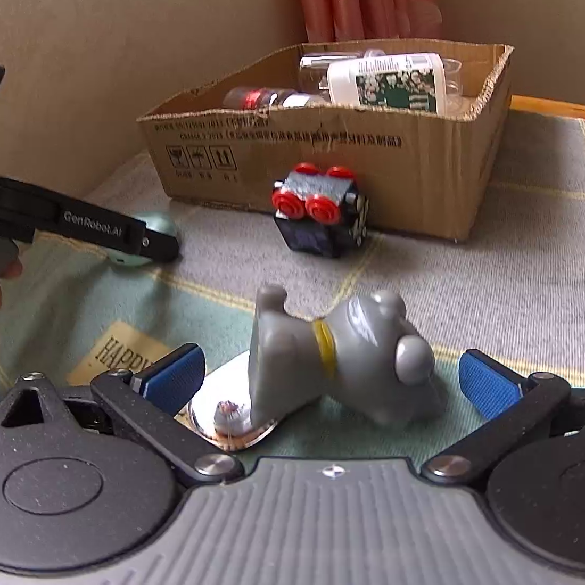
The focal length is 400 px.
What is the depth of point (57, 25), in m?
0.300
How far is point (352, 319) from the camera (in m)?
0.133
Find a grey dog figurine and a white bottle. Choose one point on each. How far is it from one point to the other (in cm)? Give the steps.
Grey dog figurine: at (362, 355), depth ≈ 12.9 cm
White bottle: at (404, 81), depth ≈ 25.4 cm
Difference across the image ≈ 16.0 cm
Depth difference = 25.4 - 12.9 = 12.5 cm
Total distance = √(difference across the image² + depth difference²) = √(16.0² + 12.5²) = 20.3 cm
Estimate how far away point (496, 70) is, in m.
0.244
